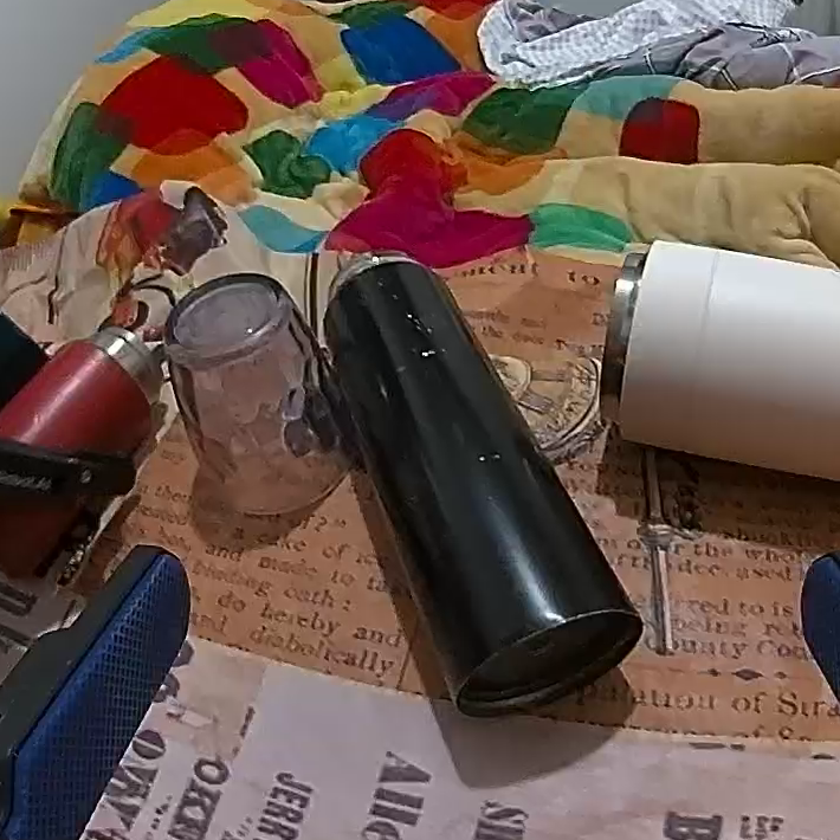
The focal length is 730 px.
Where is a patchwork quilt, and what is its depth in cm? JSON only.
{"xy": [392, 139], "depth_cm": 72.5}
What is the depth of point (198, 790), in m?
0.21
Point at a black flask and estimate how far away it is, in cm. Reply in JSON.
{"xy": [463, 469], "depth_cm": 23.5}
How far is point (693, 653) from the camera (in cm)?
23.7
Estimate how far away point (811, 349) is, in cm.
24.1
